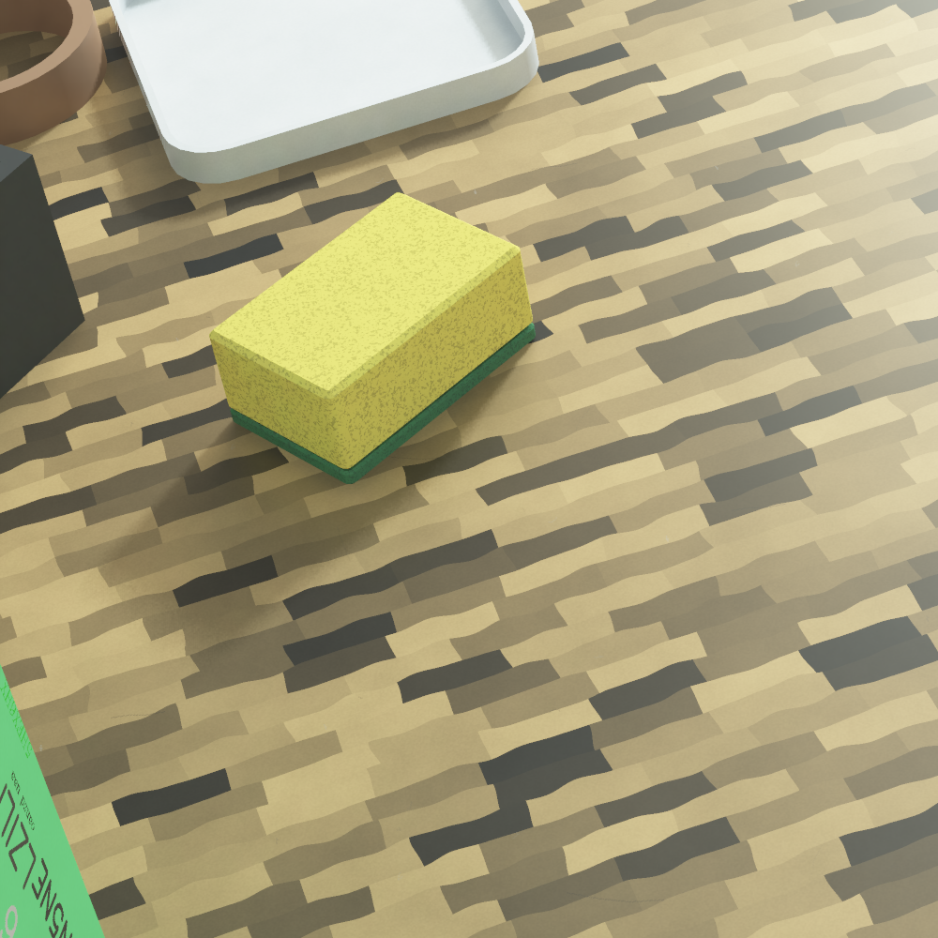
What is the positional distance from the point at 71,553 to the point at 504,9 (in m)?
0.323

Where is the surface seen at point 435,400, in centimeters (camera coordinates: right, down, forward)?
(-1.1, -2.3, 98.0)

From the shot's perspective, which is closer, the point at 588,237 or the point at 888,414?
the point at 888,414

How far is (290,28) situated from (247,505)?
0.282 metres

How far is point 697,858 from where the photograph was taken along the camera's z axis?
821 mm

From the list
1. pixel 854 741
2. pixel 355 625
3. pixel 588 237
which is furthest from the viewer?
pixel 588 237

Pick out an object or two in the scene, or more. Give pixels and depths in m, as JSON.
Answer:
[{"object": "sponge", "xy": [373, 336], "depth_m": 0.955}]

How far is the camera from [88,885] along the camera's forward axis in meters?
0.850

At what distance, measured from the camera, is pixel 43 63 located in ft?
3.748

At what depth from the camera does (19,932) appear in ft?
2.279

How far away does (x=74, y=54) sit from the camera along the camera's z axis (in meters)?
1.146

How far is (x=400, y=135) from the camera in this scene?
1.109 meters

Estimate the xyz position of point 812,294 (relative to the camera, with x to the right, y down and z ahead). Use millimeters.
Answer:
(119, -60, 999)

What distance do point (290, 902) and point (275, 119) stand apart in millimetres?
392

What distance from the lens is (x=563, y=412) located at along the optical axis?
97.4cm

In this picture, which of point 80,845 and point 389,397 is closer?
point 80,845

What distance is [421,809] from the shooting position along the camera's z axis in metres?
0.852

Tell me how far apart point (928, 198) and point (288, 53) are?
278 millimetres
